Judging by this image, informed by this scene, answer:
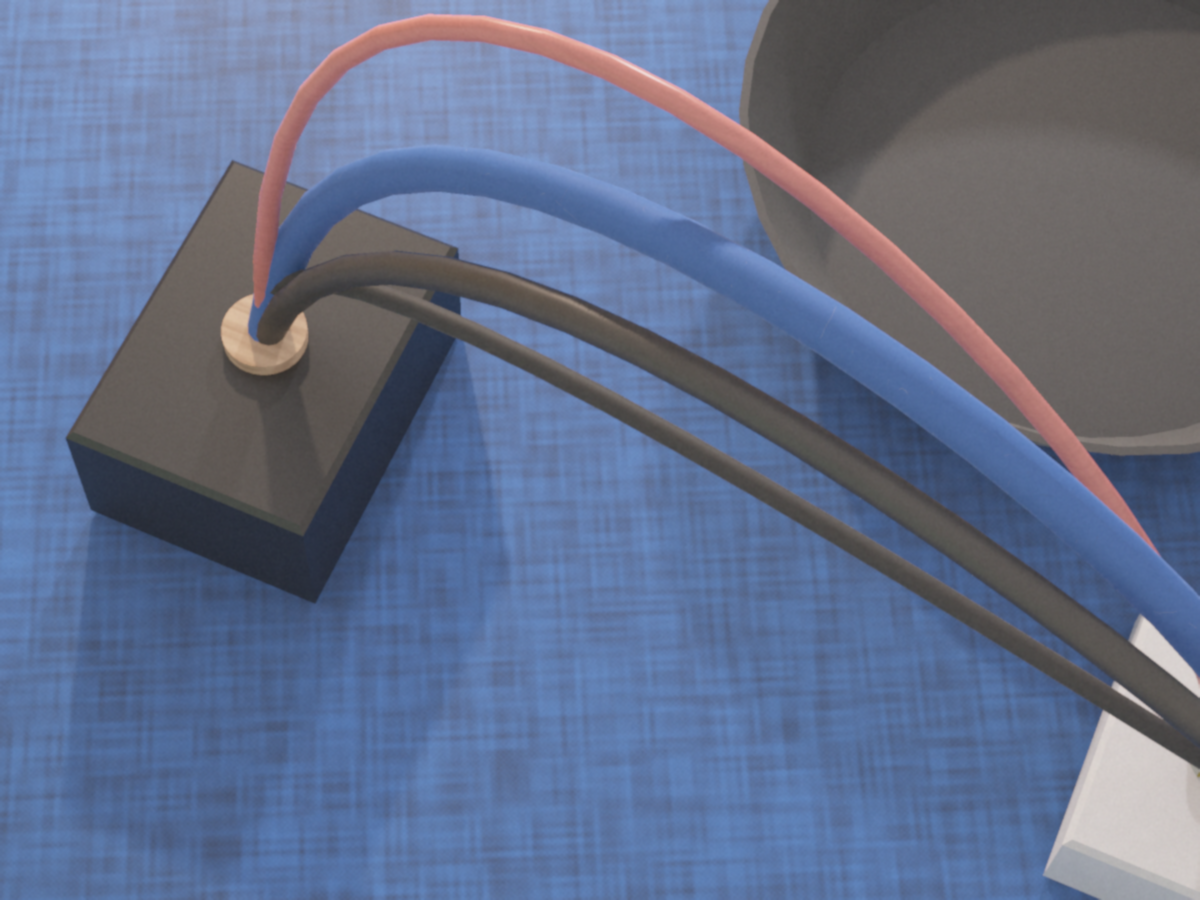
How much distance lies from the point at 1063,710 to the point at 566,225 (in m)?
0.23

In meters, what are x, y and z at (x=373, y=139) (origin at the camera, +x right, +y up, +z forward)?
(-0.079, 0.108, 0.873)

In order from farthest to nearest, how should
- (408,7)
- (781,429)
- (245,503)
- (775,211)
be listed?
(408,7)
(775,211)
(245,503)
(781,429)

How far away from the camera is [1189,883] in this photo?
0.73m

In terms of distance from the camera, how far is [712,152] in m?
0.88

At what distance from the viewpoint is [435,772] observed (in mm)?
770

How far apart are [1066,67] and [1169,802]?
284 mm

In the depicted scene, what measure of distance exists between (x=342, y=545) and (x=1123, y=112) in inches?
12.43

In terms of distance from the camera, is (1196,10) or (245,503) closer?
(245,503)

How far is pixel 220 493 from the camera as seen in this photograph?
75.0cm

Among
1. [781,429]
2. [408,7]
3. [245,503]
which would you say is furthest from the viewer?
[408,7]

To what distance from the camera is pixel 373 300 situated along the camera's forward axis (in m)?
0.72

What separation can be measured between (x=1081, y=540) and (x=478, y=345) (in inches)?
8.21

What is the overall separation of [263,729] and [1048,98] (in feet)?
1.16

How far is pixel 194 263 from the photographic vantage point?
78.5cm

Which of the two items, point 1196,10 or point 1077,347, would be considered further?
point 1196,10

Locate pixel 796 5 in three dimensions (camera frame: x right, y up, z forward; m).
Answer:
(0.067, 0.151, 0.858)

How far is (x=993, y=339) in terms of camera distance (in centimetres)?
84.0

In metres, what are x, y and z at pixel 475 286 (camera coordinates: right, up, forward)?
(-0.031, 0.041, 0.635)

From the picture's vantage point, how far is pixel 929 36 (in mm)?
895

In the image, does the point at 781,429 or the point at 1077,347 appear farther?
the point at 1077,347

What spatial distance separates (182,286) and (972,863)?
300 millimetres

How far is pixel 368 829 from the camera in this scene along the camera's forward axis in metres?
0.76
